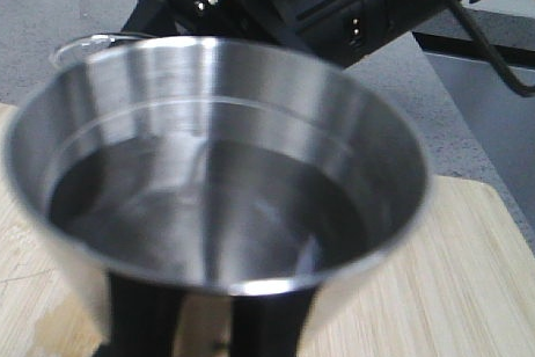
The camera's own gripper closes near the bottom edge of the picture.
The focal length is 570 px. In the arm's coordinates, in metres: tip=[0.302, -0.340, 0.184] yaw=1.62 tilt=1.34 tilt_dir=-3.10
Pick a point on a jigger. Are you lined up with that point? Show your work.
Jigger: at (218, 201)
Going straight down, the gripper lands at: (192, 352)
Offset right in the image: about 0.000 m
Offset up in the image: about -0.007 m, ignoring height (the point only appears above the landing spot because of the viewpoint)
Image right, in the arm's axes = (cos(yaw), sin(yaw)) = (cos(1.62), sin(1.62)) = (-0.049, 0.999)
Image up, in the arm's axes = (-sin(yaw), cos(yaw)) = (-0.999, -0.049)
Move = offset right * image right + offset up * image up = 0.000 * (-0.049, 0.999) + (-0.007) * (-0.999, -0.049) = (0.007, 0.000) m
Goal = tip + move = (0.302, -0.340) + (0.007, 0.000) = (0.309, -0.340) m
Length of the move = sqrt(0.007^2 + 0.000^2) = 0.007 m
Lined up (within 0.02 m)? 0.007 < 0.02, so yes
